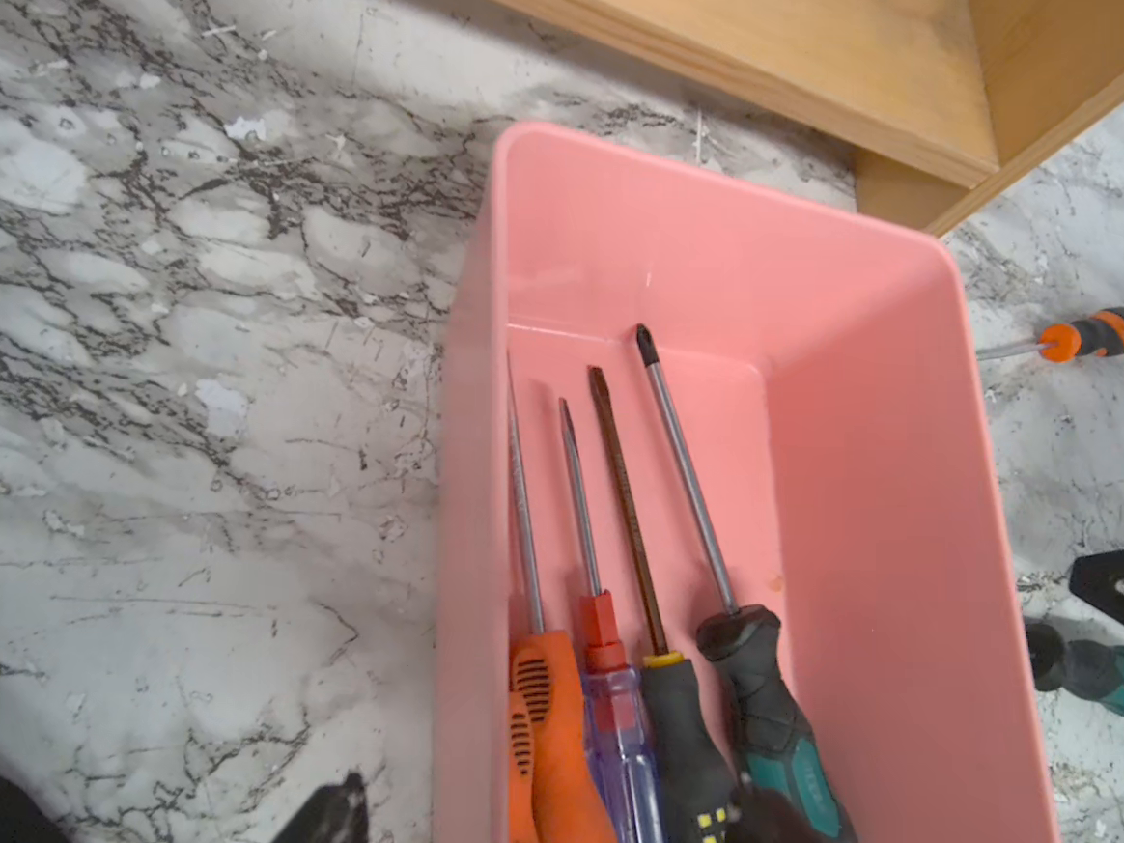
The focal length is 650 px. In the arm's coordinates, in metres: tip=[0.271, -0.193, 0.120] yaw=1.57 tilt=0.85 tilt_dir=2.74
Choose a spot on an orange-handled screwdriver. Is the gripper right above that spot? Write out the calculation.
Orange-handled screwdriver: pixel (1099, 335)
Going straight down, the gripper lands at: (480, 783)
Offset right in the image ≈ 0.366 m
Offset up in the image ≈ 0.177 m
Image right, in the arm's axes = (cos(yaw), sin(yaw)) = (cos(1.57), sin(1.57)) = (0.001, 1.000)
Image up, in the arm's axes = (-sin(yaw), cos(yaw)) = (-1.000, 0.001)
Move = offset right * image right + offset up * image up = 0.366 * (0.001, 1.000) + 0.177 * (-1.000, 0.001) = (-0.177, 0.366) m
Goal = tip + move = (0.271, -0.193) + (-0.177, 0.366) = (0.094, 0.173) m
Length of the move = sqrt((-0.177)^2 + 0.366^2) = 0.407 m
Lined up (within 0.02 m)? 0.407 >= 0.02, so no
